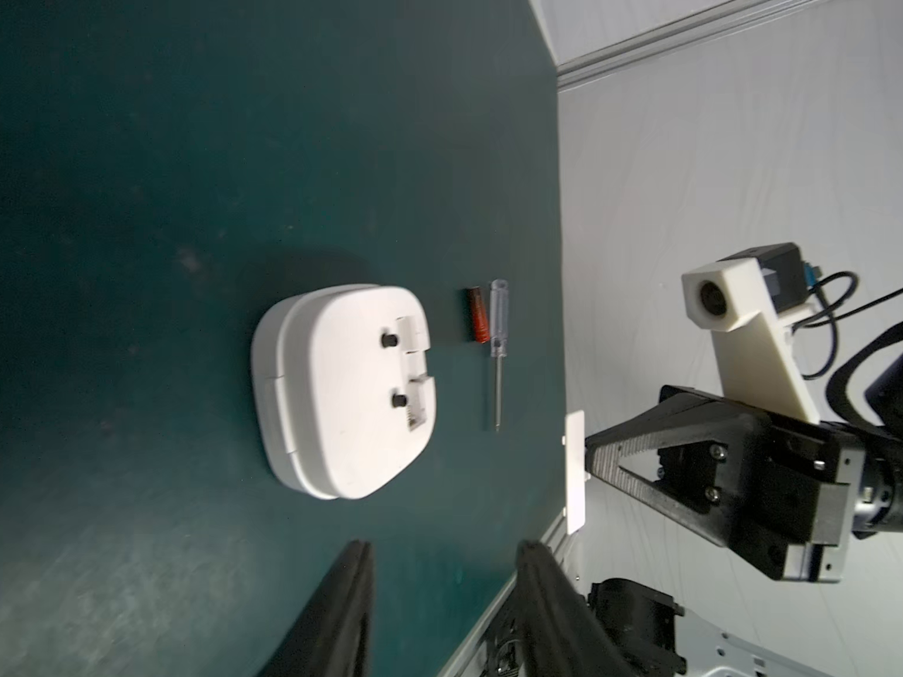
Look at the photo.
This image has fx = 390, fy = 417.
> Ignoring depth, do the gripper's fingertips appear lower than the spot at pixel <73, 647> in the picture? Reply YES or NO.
NO.
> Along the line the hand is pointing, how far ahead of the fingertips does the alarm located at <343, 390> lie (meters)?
That'd be 0.076 m.
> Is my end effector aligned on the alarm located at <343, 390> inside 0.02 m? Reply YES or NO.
NO
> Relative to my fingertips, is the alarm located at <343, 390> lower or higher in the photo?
In the photo, the alarm located at <343, 390> appears higher than the fingertips.
